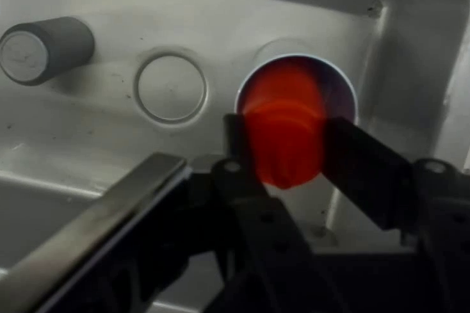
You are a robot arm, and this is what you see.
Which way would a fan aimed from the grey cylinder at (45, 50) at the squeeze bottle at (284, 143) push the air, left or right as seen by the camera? right
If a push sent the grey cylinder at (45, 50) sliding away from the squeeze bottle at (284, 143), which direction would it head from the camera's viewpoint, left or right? left
